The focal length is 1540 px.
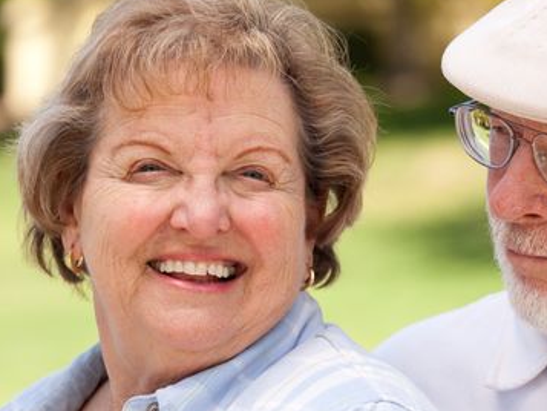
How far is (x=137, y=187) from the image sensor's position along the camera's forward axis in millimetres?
2311

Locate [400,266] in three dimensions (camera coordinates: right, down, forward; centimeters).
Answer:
(112, 53, 1360)

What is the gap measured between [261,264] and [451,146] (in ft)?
52.2

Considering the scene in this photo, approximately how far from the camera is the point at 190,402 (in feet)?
7.37

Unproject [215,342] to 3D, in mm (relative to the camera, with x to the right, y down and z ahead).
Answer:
(-86, 203, 2281)

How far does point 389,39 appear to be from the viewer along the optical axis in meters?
23.8

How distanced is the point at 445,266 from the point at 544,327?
431 inches

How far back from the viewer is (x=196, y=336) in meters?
2.27

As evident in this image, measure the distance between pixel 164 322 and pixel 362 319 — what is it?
9.27 m

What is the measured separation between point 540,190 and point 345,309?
962 centimetres

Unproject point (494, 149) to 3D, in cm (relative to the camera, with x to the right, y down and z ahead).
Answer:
(36, -9, 250)

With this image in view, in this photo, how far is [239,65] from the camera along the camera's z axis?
2.28m

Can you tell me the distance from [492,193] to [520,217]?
2.8 inches

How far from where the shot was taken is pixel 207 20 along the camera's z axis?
2.31 metres

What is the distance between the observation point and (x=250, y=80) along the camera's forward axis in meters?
2.29

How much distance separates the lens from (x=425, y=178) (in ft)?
56.2

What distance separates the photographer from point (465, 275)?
41.8ft

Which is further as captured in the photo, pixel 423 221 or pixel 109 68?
pixel 423 221

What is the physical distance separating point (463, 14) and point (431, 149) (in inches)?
240

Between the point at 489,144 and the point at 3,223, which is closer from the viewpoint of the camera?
the point at 489,144

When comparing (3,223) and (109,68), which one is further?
(3,223)
